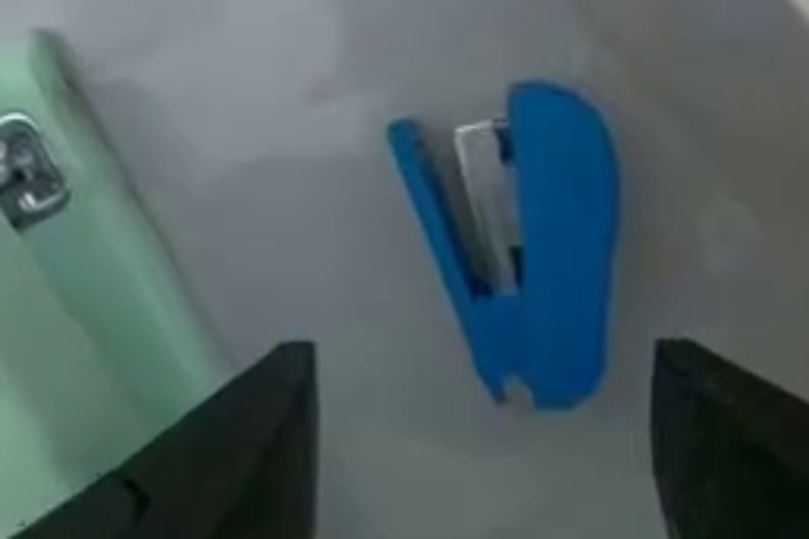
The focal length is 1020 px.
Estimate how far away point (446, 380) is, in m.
0.146
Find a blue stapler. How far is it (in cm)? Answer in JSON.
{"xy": [540, 173], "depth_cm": 13.4}
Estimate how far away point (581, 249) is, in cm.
13.4
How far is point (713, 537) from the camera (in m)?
0.089
